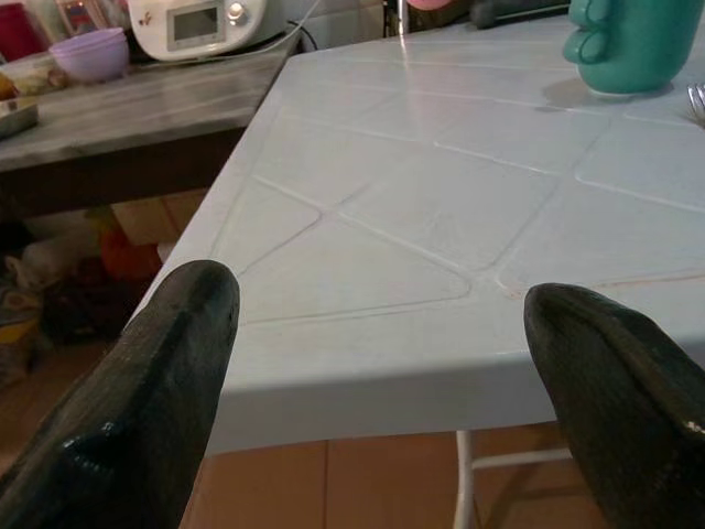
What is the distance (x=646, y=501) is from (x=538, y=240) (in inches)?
6.35

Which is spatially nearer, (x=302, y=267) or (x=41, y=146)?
(x=302, y=267)

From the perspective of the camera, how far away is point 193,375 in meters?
0.073

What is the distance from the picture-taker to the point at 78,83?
0.879 metres

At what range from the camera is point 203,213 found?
297 mm

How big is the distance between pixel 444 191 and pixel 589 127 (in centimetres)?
13.2

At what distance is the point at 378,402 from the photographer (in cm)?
16.5

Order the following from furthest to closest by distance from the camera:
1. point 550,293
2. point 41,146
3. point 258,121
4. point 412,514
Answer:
1. point 412,514
2. point 41,146
3. point 258,121
4. point 550,293

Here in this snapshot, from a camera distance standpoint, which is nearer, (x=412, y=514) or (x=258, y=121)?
(x=258, y=121)

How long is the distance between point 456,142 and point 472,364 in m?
0.213

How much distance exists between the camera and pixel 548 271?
0.625 ft

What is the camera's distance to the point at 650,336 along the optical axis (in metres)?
0.069

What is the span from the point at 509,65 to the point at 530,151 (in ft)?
0.802

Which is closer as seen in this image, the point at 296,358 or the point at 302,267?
the point at 296,358

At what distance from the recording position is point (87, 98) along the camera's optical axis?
2.508 feet

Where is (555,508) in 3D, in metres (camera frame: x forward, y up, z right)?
(0.774, -0.439, 0.363)

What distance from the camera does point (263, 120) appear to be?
46.7cm

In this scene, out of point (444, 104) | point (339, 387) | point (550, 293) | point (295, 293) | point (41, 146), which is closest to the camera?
point (550, 293)

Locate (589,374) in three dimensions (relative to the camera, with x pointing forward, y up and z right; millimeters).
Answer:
(75, -19, 41)

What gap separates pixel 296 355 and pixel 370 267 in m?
0.062

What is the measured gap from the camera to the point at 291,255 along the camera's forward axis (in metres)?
0.235

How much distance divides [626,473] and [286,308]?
15.0 centimetres

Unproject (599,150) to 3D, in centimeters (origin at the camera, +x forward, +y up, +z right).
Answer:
(27.9, 7.0, 15.8)
